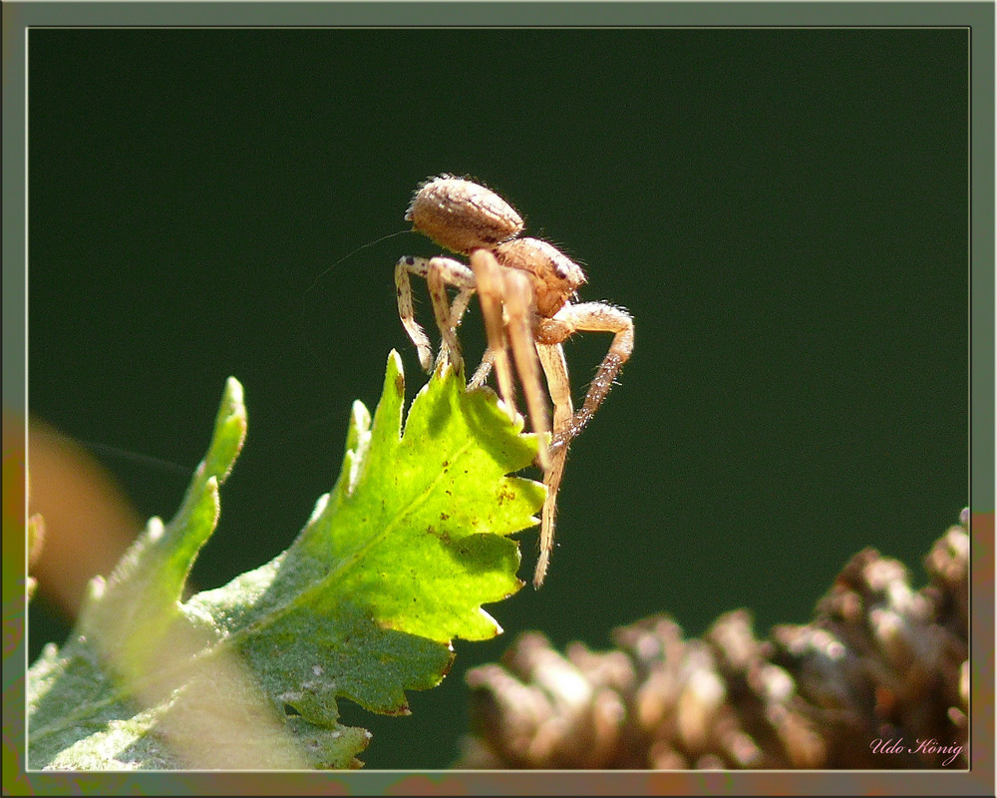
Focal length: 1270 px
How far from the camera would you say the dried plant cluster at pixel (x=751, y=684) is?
0.032 meters from the camera.
